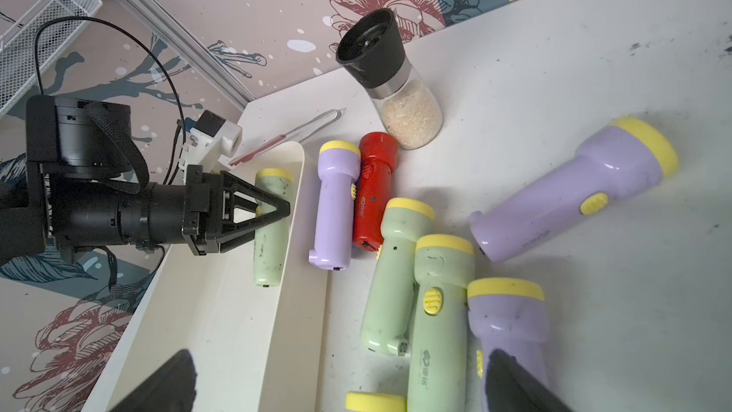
The red flashlight at pixel x=378, y=145 is on the left or the right of the end effector?
1. right
2. left
1
How far to the left or right of where the gripper is pointing is the green torch at pixel x=445, y=254?
1. left 76 millimeters
2. right 76 millimeters
2
Depth to the green torch at pixel x=445, y=254, please.
1. 218 millimeters
2. 129 millimeters
3. 76 millimeters
4. 45 millimeters
1
If the end effector travels 200 millimeters straight along where it's pointed, does it stop short of the red flashlight at pixel x=378, y=145?
1. Yes
2. No
1
